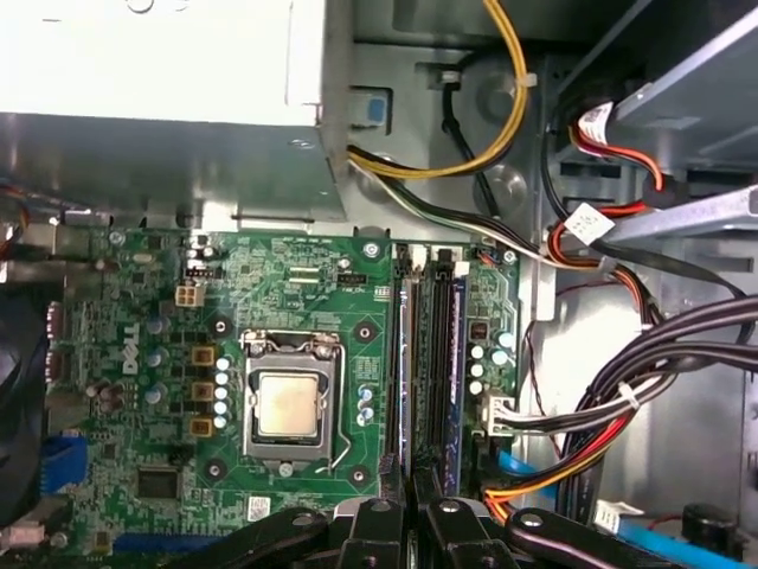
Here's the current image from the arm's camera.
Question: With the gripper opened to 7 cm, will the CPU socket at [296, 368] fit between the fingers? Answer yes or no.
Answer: yes

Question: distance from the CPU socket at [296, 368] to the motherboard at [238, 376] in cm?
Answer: approximately 3.1 cm

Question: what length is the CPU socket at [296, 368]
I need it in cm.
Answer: approximately 6.8 cm

